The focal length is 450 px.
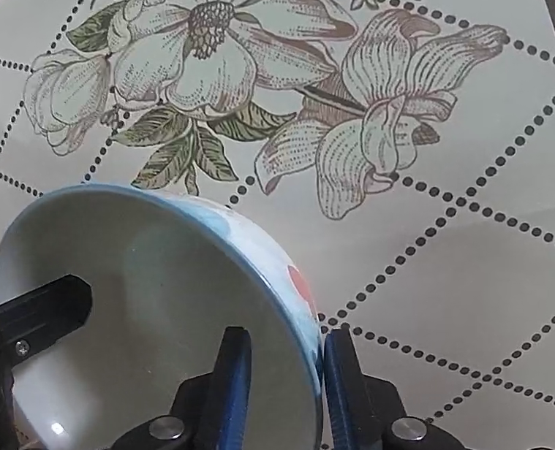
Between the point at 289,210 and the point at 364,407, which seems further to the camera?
the point at 289,210

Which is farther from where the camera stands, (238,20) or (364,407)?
(238,20)

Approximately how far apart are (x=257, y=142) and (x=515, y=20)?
10.0 centimetres

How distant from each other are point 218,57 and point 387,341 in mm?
121

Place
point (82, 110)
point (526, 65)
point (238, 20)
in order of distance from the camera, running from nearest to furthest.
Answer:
point (526, 65) → point (238, 20) → point (82, 110)

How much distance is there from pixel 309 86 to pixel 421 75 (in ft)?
0.124

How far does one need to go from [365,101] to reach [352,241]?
4.8 cm

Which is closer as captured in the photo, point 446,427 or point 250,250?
point 250,250

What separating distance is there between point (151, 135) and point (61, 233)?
5.8 centimetres

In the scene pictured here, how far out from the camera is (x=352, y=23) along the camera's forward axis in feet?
0.457

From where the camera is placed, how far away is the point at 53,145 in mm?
186

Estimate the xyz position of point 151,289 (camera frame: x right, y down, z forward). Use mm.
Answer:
(-43, 22, 148)

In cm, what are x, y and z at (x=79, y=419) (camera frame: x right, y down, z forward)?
(-7.5, 7.3, 14.6)

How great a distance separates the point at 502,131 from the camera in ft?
0.432

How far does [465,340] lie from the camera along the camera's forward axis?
0.148 m

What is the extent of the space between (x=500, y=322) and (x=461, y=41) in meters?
0.097

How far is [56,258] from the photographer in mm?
136

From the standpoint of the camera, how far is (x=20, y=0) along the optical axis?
0.177 metres

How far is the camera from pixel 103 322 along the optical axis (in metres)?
0.152

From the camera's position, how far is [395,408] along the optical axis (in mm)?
86

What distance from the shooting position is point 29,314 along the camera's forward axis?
0.391 feet

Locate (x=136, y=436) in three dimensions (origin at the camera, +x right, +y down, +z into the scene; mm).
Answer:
(-26, 39, 75)

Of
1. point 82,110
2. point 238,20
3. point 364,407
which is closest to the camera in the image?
point 364,407
